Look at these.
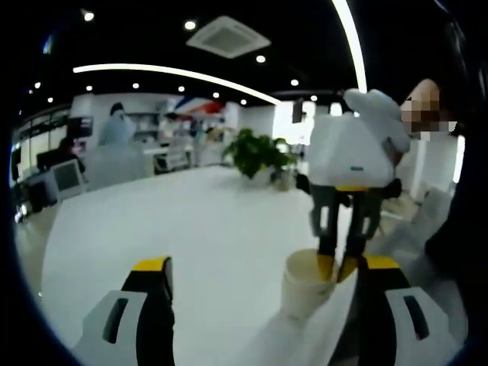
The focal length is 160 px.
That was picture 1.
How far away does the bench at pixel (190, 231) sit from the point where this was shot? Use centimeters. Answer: Roughly 45.1 cm.
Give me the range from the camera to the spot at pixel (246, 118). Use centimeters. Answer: Roughly 632.9 cm.
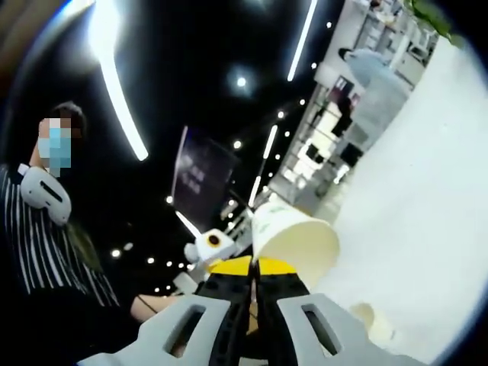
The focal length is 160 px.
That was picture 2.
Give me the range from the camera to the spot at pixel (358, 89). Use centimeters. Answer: Roughly 208.6 cm.
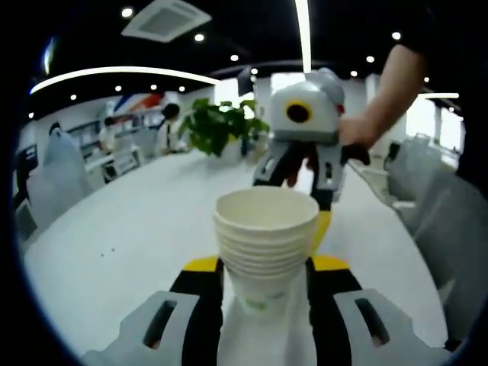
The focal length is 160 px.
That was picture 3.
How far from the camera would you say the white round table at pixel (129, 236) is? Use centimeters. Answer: Roughly 25.5 cm.
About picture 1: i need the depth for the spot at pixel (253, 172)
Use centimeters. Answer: Roughly 83.4 cm.
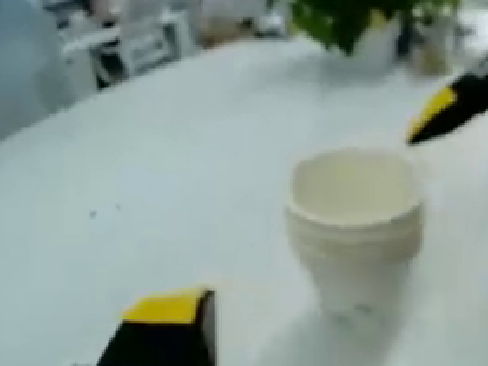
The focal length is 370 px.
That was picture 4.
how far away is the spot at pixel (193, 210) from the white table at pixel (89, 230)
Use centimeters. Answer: Roughly 13.2 cm.
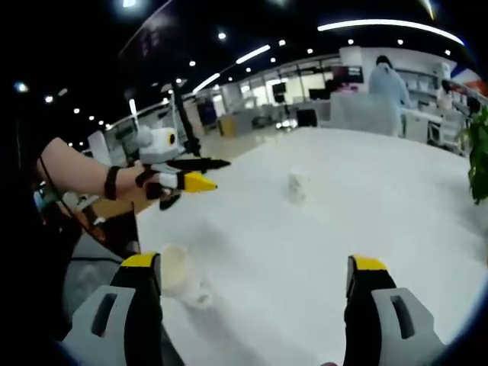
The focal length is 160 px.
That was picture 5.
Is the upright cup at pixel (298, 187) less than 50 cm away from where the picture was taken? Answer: Yes.
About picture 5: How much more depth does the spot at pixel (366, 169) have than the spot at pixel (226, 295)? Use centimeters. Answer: Roughly 22.2 cm.
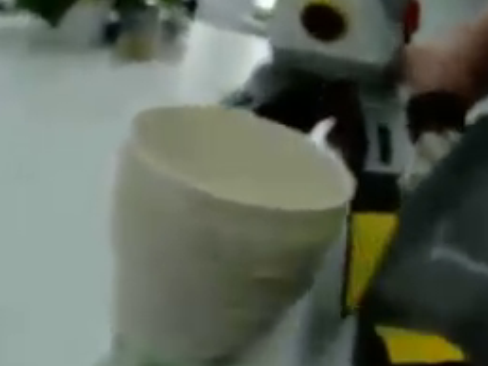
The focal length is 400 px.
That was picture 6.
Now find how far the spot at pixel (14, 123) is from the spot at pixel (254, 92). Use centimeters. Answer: Roughly 25.8 cm.
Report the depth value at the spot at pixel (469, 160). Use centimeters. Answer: Roughly 29.3 cm.
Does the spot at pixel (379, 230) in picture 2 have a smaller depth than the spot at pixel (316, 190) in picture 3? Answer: No.
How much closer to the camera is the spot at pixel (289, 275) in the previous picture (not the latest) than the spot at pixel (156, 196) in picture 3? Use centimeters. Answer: 19.8 cm.
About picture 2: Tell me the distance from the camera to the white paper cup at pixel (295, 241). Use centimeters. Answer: Roughly 10.3 cm.
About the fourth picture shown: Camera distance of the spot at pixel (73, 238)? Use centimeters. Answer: Roughly 39.4 cm.
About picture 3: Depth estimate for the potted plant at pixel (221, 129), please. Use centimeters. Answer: Roughly 55.9 cm.
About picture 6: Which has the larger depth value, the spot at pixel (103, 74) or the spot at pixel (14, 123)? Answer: The spot at pixel (103, 74).
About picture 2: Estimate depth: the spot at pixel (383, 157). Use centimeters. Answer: Roughly 59.9 cm.
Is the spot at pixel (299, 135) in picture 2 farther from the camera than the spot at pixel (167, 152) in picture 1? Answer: Yes.
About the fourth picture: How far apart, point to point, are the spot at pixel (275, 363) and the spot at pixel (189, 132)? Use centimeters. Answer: Roughly 42.3 cm.
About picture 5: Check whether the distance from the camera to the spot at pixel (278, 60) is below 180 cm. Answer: No.
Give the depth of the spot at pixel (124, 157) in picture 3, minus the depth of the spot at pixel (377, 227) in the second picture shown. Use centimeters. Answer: 142.2 cm.
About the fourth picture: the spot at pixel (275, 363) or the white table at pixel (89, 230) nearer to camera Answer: The spot at pixel (275, 363).
